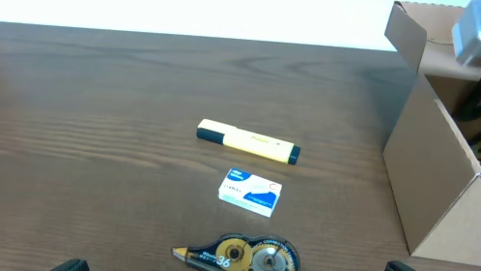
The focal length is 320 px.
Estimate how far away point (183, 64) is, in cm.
49.7
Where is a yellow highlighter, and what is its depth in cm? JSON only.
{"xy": [223, 134], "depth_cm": 34.8}
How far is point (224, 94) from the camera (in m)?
0.44
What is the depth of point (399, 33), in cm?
32.2
